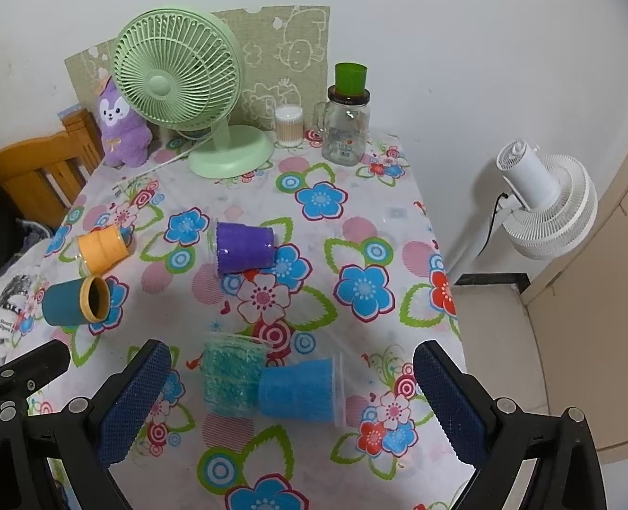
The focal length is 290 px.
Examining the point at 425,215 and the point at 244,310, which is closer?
the point at 244,310

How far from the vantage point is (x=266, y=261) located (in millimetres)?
364

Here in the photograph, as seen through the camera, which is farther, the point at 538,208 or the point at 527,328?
the point at 527,328

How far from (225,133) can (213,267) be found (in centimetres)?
27.8

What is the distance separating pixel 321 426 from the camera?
27.6 cm

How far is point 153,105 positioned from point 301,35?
0.311 metres

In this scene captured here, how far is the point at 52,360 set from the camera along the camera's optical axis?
0.095 meters

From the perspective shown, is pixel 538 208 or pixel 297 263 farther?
pixel 538 208

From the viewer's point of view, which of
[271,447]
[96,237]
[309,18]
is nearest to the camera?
[271,447]

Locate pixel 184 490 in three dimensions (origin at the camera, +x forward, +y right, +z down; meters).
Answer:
(0.216, -0.136, 0.260)

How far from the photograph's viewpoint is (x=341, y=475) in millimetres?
242

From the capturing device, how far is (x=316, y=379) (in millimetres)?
247

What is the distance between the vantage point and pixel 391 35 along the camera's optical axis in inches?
17.26

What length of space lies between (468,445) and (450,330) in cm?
31.4

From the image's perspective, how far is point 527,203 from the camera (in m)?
0.549

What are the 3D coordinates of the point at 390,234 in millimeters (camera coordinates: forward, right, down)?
(437, 118, -31)

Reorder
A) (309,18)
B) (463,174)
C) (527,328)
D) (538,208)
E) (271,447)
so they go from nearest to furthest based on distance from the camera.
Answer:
(271,447) → (309,18) → (538,208) → (463,174) → (527,328)

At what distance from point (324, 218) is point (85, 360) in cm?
41.9

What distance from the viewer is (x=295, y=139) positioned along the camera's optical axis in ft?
1.847

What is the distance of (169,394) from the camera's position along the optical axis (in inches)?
11.16

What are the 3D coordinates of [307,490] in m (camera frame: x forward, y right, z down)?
(0.231, -0.002, 0.246)

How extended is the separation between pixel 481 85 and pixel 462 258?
0.523 meters

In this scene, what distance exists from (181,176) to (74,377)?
0.412m
